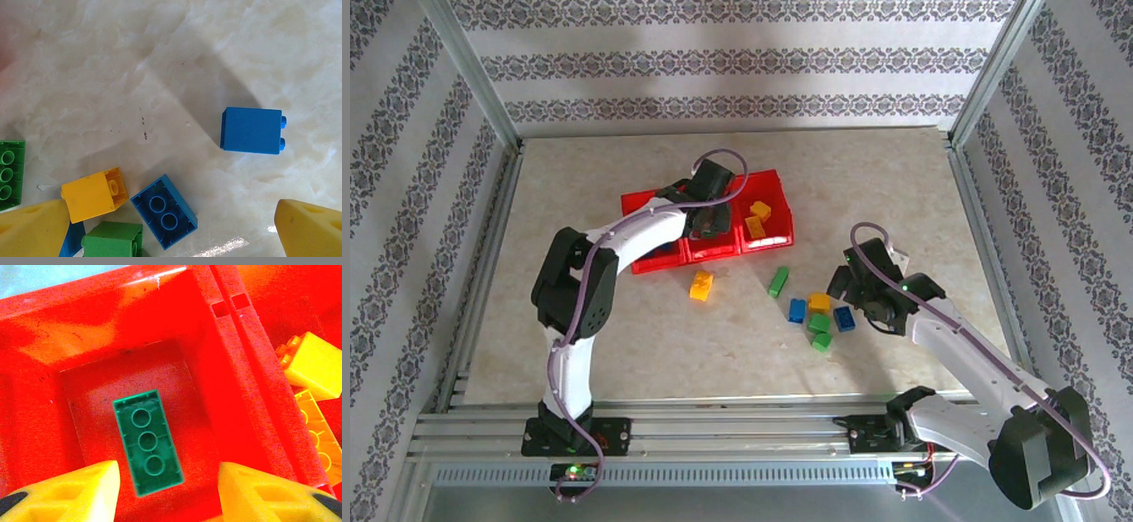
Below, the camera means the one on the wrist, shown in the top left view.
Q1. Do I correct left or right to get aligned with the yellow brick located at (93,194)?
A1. left

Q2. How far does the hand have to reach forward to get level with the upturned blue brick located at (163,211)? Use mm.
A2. 55 millimeters

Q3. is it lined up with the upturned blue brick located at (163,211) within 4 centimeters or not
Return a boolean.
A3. false

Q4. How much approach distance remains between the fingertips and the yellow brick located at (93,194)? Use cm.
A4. 5.7 centimeters

